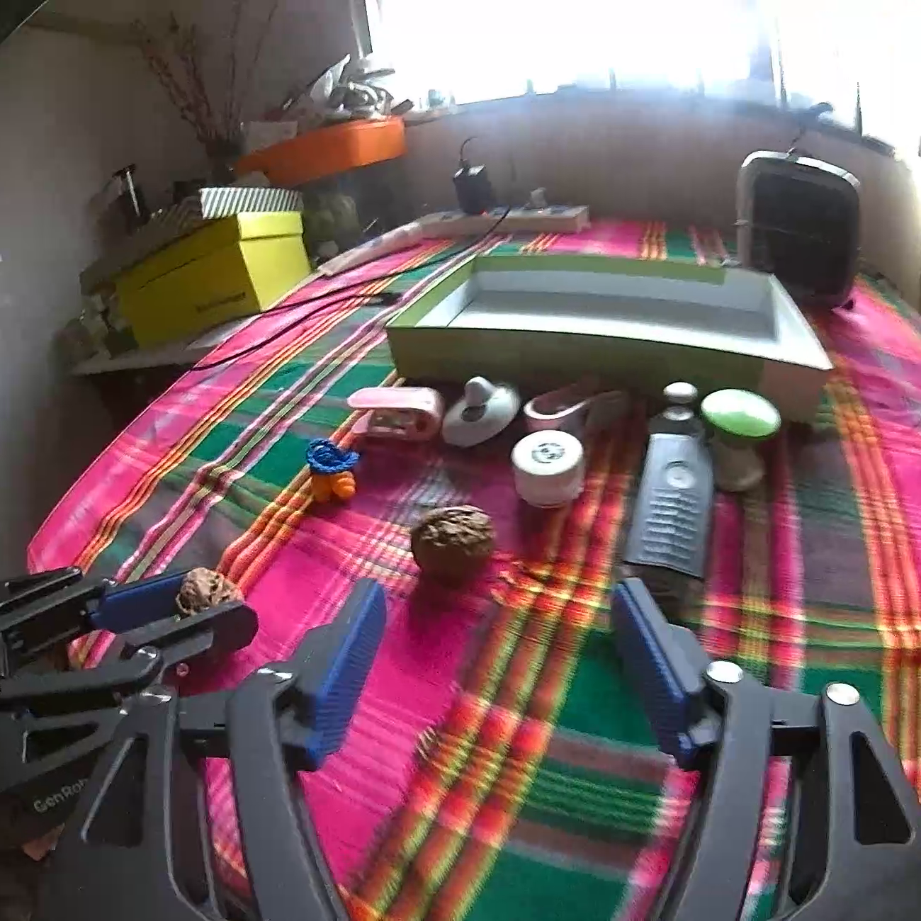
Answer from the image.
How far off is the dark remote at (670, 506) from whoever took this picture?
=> Approx. 13.6 cm
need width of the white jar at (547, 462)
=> Approx. 2.8 cm
